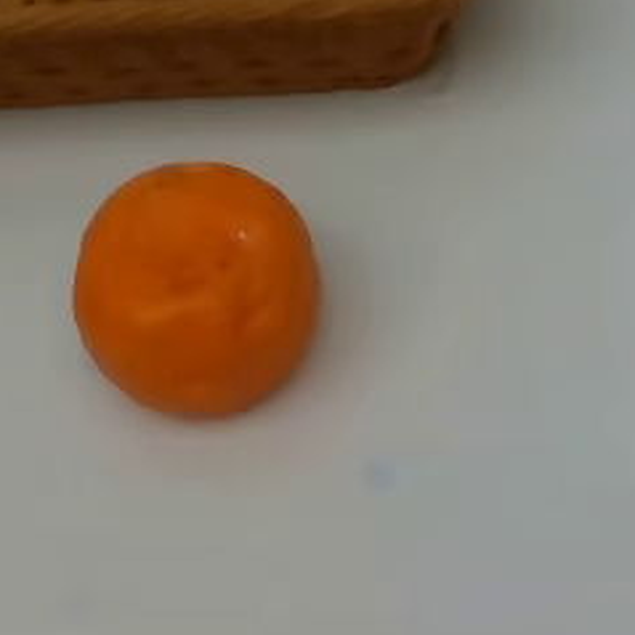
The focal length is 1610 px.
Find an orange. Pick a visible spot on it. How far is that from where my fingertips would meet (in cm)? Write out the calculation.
Where the fingertips would meet: at (413, 604), depth ≈ 12.0 cm
Orange: at (195, 285), depth ≈ 44.5 cm
Forward = object depth - fingertip depth = 44.5 - 12.0 = 32.5 cm
Right of the fingertips ≈ -5.4 cm
Down from the fingertips ≈ -0.7 cm
Total distance = √(forward² + right² + down²) = √(32.5² + (-5.4)² + (-0.7)²) = 33.0 cm
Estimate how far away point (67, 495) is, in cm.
46.0
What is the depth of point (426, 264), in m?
0.503
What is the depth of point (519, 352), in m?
0.476
